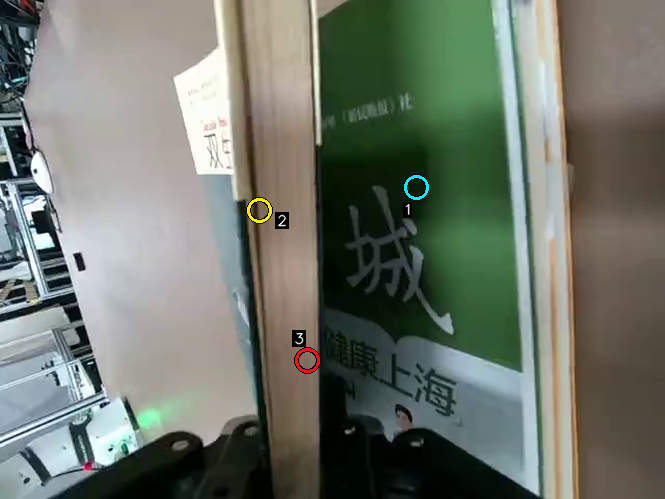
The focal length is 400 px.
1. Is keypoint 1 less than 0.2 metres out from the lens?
yes
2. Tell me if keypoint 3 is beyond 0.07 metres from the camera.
yes
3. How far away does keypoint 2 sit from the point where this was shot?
~0.077 metres
